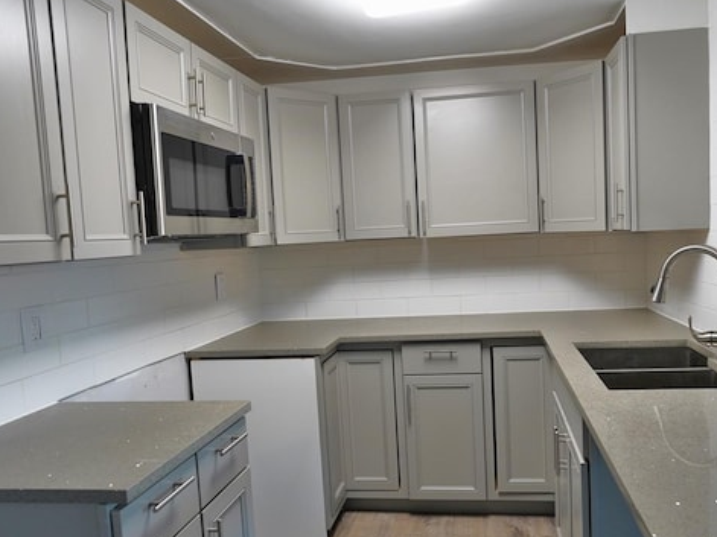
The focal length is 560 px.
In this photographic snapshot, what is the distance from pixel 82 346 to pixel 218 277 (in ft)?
3.41

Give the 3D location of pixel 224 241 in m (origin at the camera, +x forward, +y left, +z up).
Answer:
(2.62, 0.60, 0.12)

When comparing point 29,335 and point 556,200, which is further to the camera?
point 556,200

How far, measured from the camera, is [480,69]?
3180 mm

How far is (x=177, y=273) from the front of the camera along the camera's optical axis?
2.63 meters

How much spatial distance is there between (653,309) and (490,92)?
4.80 ft

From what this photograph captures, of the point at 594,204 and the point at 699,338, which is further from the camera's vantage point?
the point at 594,204

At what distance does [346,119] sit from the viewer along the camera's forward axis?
3022 millimetres

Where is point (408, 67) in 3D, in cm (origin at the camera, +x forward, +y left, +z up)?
(314, -28, 111)

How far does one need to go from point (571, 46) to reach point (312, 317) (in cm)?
208

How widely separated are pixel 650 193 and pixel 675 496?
65.8 inches

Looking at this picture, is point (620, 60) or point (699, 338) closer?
point (699, 338)

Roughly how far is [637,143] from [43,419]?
240 centimetres

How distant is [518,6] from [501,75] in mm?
841

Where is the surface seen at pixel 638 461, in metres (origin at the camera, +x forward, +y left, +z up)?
(1.11, -0.58, -0.40)

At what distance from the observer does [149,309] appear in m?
2.40

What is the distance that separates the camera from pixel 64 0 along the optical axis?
1.61m

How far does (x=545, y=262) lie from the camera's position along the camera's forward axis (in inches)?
125

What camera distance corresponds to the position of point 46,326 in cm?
185

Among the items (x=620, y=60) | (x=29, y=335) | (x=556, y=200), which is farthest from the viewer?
(x=556, y=200)

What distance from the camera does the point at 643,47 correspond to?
89.5 inches

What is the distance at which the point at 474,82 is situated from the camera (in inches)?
124

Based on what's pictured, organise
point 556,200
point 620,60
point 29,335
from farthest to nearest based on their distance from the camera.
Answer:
point 556,200, point 620,60, point 29,335
